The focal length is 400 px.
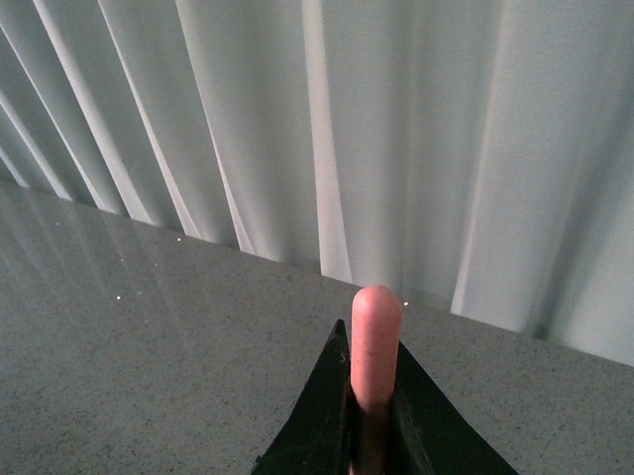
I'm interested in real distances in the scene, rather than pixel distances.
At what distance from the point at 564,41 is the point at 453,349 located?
1.056 feet

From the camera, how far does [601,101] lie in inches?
12.62

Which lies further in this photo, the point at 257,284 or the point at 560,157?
the point at 257,284

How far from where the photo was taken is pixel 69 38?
1.790 feet

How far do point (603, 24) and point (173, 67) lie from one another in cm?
46.5

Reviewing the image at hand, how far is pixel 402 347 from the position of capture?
85mm

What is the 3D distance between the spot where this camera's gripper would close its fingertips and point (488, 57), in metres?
0.308

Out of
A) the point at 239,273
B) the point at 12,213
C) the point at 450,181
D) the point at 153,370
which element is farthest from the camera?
the point at 12,213

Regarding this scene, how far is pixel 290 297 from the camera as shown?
1.860ft

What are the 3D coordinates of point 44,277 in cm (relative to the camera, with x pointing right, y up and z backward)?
(-47.4, -6.0, -67.6)

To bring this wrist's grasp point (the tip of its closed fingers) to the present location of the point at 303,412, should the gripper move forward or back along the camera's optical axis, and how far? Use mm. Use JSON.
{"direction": "back", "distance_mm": 33}

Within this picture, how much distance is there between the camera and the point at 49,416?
44.5cm

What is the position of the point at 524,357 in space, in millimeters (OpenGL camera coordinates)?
(230, -128, -435)

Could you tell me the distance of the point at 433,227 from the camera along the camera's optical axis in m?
0.508

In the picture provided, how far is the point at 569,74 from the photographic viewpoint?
0.980 ft

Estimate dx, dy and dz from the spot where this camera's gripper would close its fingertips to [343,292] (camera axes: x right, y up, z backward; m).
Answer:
(0.028, -0.048, -0.461)

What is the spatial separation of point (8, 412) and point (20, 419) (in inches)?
0.90

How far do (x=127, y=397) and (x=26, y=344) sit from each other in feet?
0.691

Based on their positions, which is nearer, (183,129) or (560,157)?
(560,157)

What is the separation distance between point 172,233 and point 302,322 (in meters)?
0.359

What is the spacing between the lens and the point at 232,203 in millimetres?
592

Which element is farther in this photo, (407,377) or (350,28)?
(350,28)

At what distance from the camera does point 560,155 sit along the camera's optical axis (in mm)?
341

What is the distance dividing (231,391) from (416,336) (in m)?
0.227

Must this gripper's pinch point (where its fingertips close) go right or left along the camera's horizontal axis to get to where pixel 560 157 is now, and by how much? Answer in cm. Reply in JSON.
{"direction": "right", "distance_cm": 20.4}

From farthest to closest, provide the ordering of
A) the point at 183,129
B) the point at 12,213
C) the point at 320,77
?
the point at 12,213, the point at 183,129, the point at 320,77

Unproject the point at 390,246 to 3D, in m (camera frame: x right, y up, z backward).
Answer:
(0.096, -0.005, -0.521)
